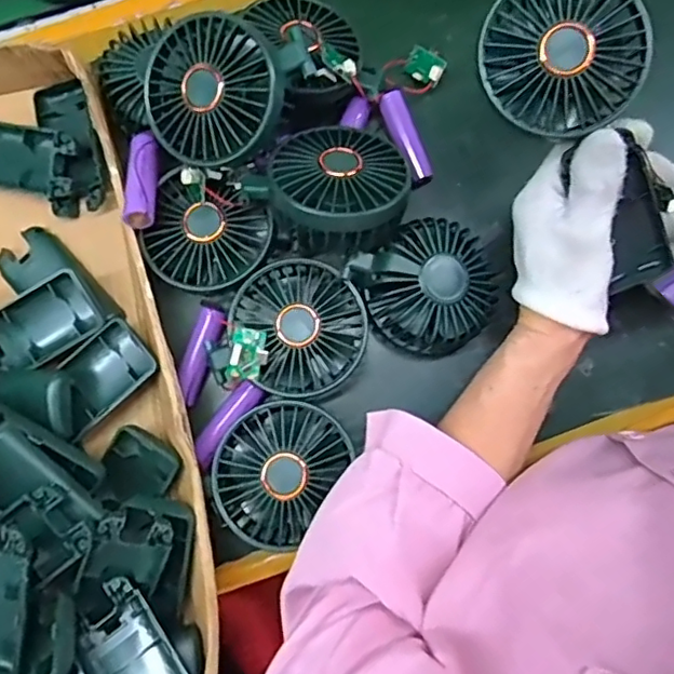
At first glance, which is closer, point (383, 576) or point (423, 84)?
point (383, 576)

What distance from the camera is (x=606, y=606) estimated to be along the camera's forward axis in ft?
0.863

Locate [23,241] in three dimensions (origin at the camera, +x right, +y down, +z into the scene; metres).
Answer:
(-0.218, -0.068, 0.434)

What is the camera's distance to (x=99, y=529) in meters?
0.356

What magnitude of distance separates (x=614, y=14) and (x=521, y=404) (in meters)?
0.221

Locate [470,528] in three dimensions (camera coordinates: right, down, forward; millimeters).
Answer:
(76, 107, 362)

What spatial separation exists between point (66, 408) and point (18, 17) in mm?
319

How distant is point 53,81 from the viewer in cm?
43.5

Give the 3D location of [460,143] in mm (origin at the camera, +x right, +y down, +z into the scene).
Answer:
(92, -144, 445)

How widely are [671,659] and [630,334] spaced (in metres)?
0.242

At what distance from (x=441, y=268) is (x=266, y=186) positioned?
0.120 metres

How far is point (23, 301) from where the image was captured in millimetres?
408

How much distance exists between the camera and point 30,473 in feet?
1.206

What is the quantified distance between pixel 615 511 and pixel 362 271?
19.4 centimetres

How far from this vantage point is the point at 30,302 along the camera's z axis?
1.346 ft

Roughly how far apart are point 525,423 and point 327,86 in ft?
0.801

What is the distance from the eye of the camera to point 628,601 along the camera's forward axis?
261mm

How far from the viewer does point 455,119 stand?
0.443m

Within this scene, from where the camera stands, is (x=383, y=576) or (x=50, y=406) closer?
(x=383, y=576)

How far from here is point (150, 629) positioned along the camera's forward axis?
1.241 feet

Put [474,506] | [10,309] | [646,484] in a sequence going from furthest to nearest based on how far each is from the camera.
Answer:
[10,309] > [474,506] > [646,484]

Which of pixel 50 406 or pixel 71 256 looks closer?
pixel 50 406

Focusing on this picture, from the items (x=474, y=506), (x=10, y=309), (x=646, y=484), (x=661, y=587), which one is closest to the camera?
(x=661, y=587)
